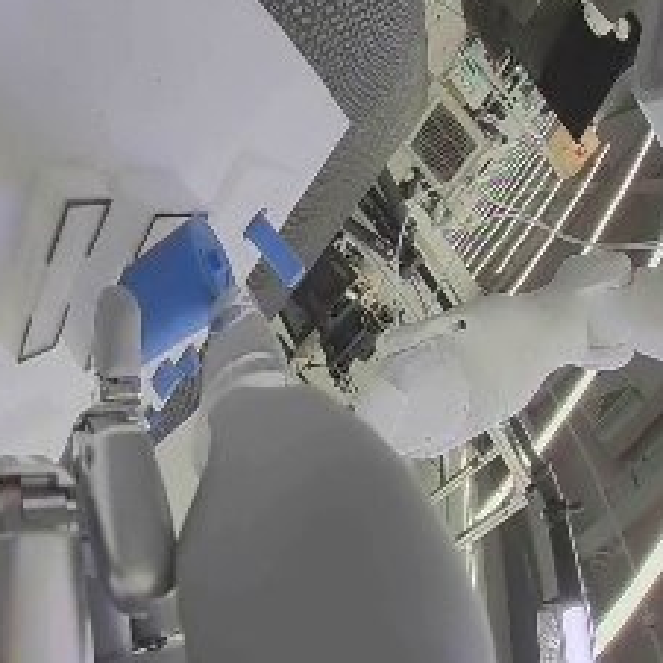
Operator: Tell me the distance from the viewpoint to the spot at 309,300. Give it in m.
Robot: 1.871 m
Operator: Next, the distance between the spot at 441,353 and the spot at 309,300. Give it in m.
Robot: 1.503 m
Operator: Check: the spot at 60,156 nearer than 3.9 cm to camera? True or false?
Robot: false
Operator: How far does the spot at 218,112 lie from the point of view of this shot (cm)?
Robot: 15.2 cm
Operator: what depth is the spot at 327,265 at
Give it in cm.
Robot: 195.4 cm
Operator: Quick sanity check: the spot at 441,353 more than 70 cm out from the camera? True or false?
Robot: false
